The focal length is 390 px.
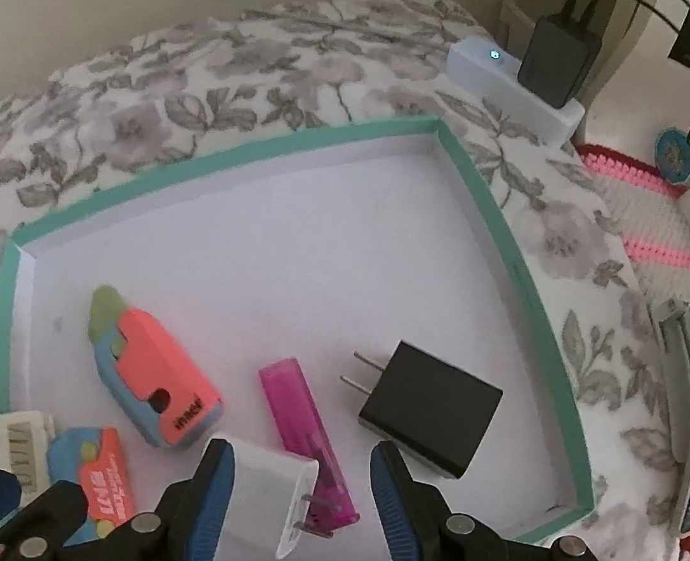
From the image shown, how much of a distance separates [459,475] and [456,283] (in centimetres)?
10.3

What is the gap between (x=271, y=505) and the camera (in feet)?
0.42

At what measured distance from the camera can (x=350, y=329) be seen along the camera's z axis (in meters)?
0.19

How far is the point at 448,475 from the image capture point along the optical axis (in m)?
0.14

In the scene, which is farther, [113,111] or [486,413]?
[113,111]

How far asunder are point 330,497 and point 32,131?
0.43 m

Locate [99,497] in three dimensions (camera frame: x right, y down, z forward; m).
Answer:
(-0.111, 0.095, 0.131)

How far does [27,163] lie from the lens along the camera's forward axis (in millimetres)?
254

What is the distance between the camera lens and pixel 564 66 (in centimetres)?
21.4

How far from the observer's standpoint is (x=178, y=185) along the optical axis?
0.714 feet

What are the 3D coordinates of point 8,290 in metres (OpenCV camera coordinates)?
(-0.211, -0.004, 0.180)

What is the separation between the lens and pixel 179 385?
0.16 metres

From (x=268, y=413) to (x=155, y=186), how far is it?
0.15 meters

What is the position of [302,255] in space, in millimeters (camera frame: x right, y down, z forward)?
(-23, -14, 211)

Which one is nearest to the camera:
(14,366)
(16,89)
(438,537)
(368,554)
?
(438,537)

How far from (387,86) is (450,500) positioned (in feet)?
0.94

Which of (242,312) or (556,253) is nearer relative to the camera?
(242,312)

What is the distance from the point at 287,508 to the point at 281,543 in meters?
0.01

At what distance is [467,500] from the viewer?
0.518ft

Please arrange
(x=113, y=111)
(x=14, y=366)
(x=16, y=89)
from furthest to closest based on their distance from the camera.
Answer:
(x=16, y=89) → (x=113, y=111) → (x=14, y=366)

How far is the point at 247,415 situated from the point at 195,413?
0.03 meters

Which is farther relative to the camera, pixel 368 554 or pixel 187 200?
pixel 187 200

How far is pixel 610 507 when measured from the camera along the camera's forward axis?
15.5cm
